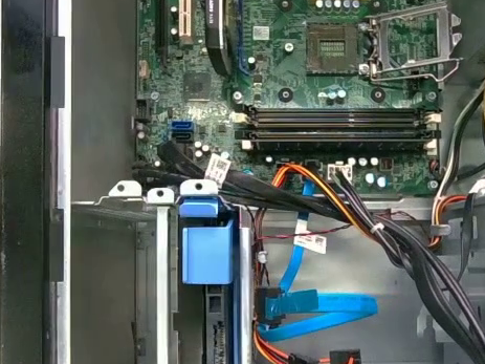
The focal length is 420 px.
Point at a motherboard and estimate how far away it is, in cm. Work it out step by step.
Pixel: (256, 69)
Edge pixels: (137, 86), (438, 86)
Span in pixels = 438 - 137 = 301 px
Real span: about 24.3 cm
Distance from the camera = focal length * real span / span in pixels = 420 * 24.3 / 301 = 33.9 cm
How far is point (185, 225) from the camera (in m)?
0.194
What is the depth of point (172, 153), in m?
0.280
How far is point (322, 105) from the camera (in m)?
0.336
